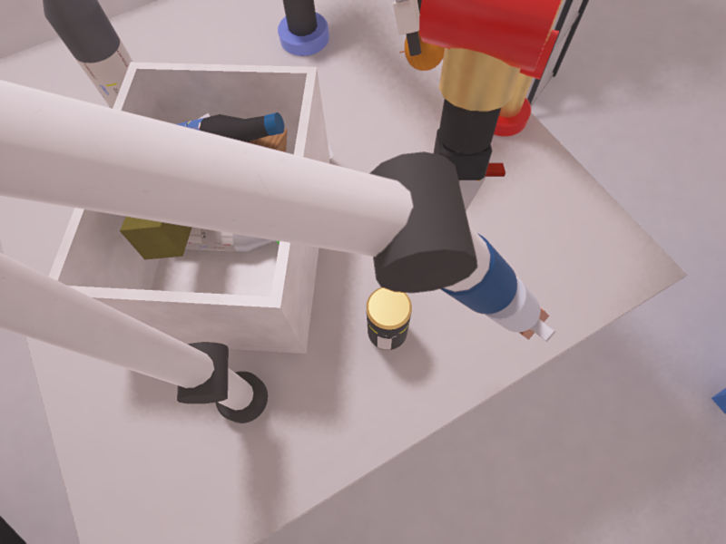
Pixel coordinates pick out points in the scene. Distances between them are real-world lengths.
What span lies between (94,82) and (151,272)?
39.4 cm

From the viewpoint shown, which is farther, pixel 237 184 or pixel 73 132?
pixel 237 184

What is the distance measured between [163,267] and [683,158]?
183.2cm

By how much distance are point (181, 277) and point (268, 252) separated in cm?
15.9

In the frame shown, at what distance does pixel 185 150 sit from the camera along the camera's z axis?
0.19 m

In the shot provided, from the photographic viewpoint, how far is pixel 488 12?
0.29 m

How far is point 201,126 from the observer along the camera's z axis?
676 mm

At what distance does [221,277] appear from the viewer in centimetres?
81.2

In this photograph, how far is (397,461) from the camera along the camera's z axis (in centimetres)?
130.6

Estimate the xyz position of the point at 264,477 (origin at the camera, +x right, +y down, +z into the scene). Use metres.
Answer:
(-0.146, 0.304, 0.680)

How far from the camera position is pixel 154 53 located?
41.58 inches

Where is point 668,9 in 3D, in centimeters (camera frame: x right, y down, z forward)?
(135.6, -116.7, 204.2)

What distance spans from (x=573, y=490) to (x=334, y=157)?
1101mm

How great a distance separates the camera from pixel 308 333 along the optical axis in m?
0.76

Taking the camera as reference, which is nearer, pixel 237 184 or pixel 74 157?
pixel 74 157

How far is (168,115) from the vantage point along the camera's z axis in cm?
82.2

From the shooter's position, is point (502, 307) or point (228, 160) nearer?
point (228, 160)
